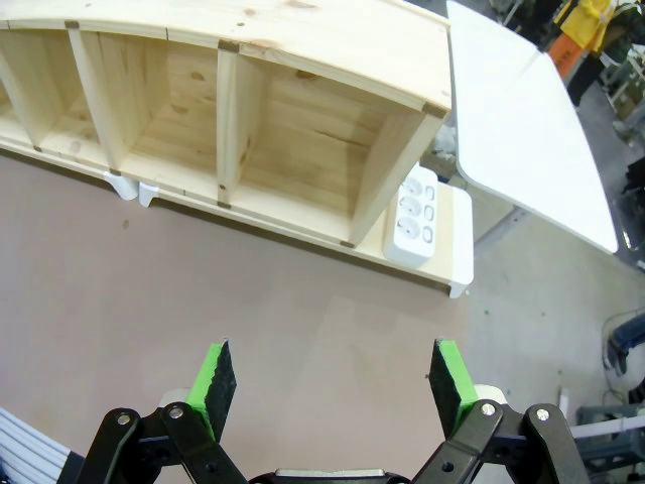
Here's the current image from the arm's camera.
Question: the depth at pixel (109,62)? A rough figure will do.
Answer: 351 millimeters.

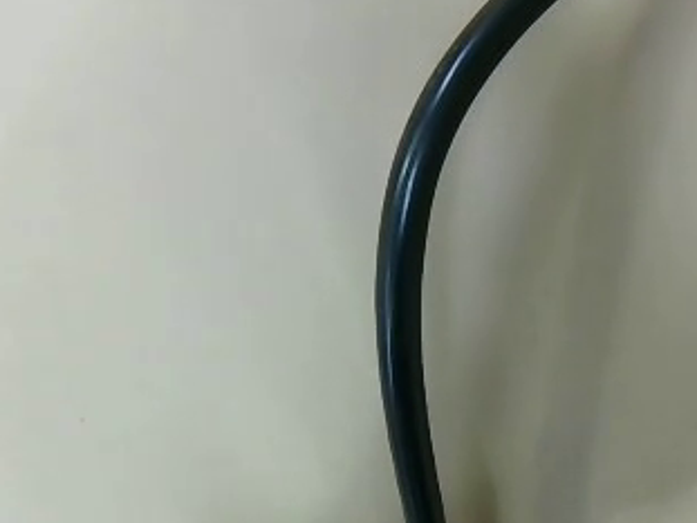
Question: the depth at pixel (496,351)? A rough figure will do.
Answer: 141 millimeters.

